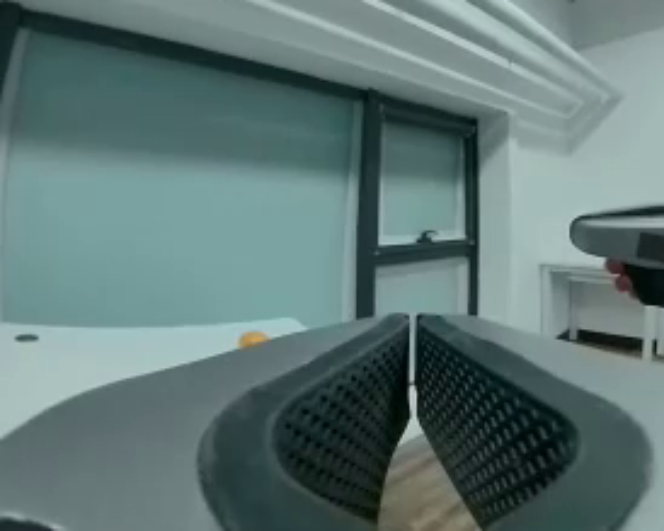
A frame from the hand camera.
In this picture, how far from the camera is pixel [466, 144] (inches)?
It's about 88.5 in away.
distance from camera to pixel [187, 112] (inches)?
That's 57.3 in.
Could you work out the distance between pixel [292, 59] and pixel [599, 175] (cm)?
Around 248.6 cm.
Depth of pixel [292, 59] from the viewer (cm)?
Roughly 143.6 cm from the viewpoint.
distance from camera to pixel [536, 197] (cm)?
Pixel [536, 197] sits about 229.6 cm away.
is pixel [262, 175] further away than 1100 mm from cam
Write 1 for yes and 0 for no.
1
